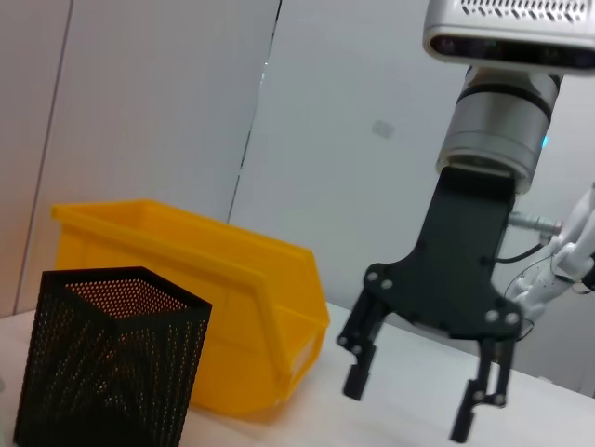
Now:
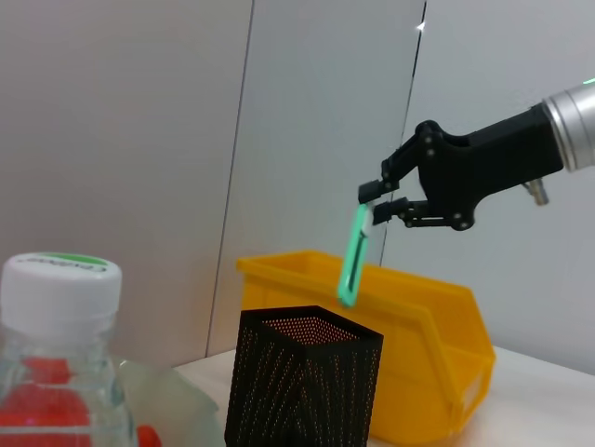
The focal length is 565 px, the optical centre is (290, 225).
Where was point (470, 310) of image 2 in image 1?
[310, 273]
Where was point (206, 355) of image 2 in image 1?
[15, 311]
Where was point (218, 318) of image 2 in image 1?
[30, 270]
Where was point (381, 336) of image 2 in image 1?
[210, 305]
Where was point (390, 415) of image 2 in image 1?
[216, 384]
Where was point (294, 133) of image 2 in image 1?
[137, 64]
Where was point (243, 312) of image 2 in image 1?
[45, 273]
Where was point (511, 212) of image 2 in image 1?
[359, 174]
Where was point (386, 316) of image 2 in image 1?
[220, 279]
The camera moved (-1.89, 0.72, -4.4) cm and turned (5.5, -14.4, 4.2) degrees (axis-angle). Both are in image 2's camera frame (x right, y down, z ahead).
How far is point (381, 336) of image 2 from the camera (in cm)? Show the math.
In image 1: (210, 305)
Lens distortion: small
Corrected for the turn = (210, 305) rotated by (-5.5, 14.4, -4.2) degrees = (361, 362)
Parallax in y = 362 − 336 = 26 px
Pixels from centre = 362 − 225 = 137 px
Depth = (focal length × move down − pixels from centre × move ahead) ÷ parallax = (565 × 0.72 − 137 × (-4.4)) ÷ 26 = (406.8 − (-602.8)) ÷ 26 = 1009.6 ÷ 26 = 38.8 cm
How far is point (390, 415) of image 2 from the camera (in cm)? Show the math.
In image 1: (216, 384)
Lens distortion: small
Corrected for the turn = (216, 384) rotated by (-5.5, 14.4, -4.2) degrees = (373, 445)
Parallax in y = 445 − 415 = 30 px
Pixels from centre = 445 − 225 = 220 px
Depth = (focal length × move down − pixels from centre × move ahead) ÷ parallax = (565 × 0.72 − 220 × (-4.4)) ÷ 30 = (406.8 − (-968)) ÷ 30 = 1374.8 ÷ 30 = 45.8 cm
